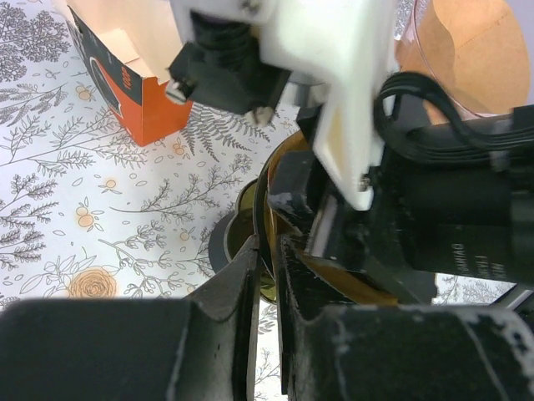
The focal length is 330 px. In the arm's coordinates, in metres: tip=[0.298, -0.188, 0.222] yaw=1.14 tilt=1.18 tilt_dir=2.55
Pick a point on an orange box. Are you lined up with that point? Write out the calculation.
Orange box: at (127, 46)
Spot straight below the gripper: (267, 244)
Offset right in the picture ≈ -0.095 m
Offset up in the picture ≈ 0.243 m
Picture right, in the arm's axes = (cos(yaw), sin(yaw)) = (cos(1.14), sin(1.14)) = (0.418, 0.909)
Picture up, in the arm's axes = (-sin(yaw), cos(yaw)) = (-0.909, 0.418)
Move = offset right · picture right + offset up · picture up = -0.095 · (0.418, 0.909) + 0.243 · (-0.909, 0.418) = (-0.261, 0.015) m
New position = tip + move = (0.298, -0.188) + (-0.261, 0.015) = (0.037, -0.173) m
Distance to move = √((-0.261)² + 0.015²) = 0.261 m
Lined up (within 0.02 m)? 0.261 ≥ 0.02, so no
